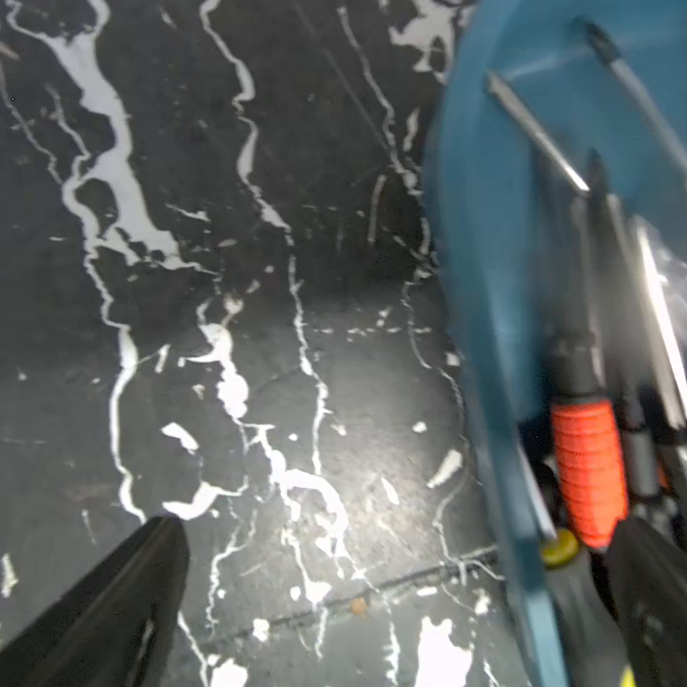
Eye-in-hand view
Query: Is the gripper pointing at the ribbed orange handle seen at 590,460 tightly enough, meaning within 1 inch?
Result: no
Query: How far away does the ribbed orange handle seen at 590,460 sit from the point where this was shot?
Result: approximately 5.5 inches
